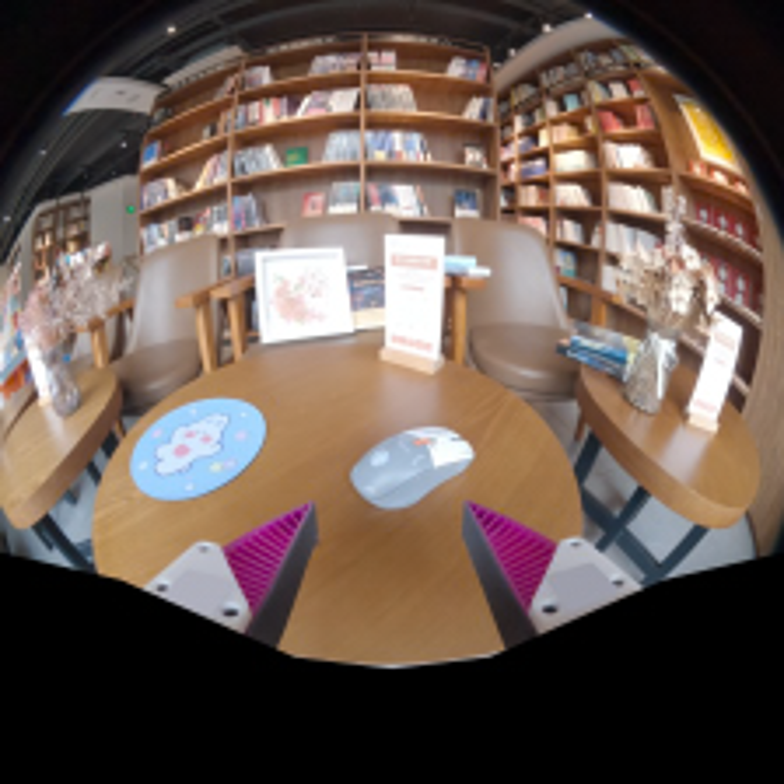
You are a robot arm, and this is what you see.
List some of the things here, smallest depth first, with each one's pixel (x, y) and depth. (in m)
grey computer mouse: [407, 467], 0.270 m
round blue mouse pad: [194, 449], 0.314 m
white sign stand: [414, 264], 0.439 m
brown leather chair: [162, 351], 0.865 m
white picture frame: [299, 292], 0.868 m
book: [365, 285], 0.968 m
brown leather chair: [362, 236], 0.998 m
brown leather chair: [516, 323], 1.069 m
book: [474, 155], 1.518 m
book: [295, 155], 1.521 m
book: [467, 201], 1.728 m
book: [313, 204], 1.759 m

